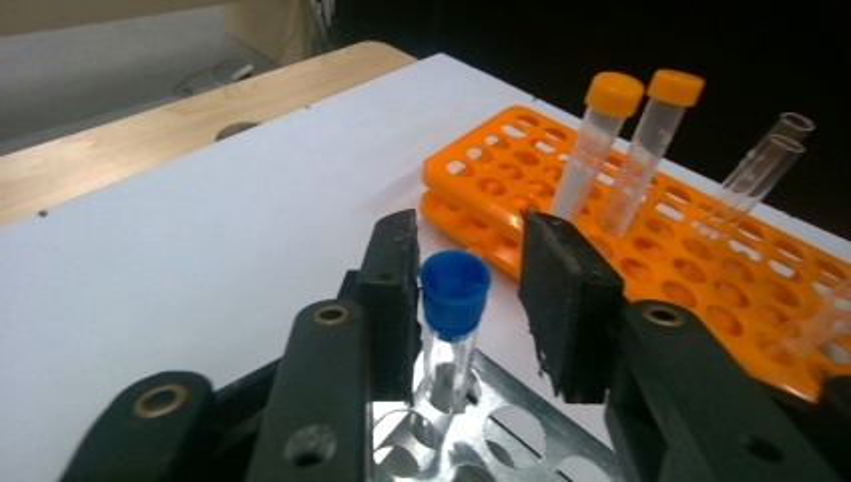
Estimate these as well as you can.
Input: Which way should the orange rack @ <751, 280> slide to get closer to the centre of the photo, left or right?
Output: left
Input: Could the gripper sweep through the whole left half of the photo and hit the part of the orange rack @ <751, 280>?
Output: no
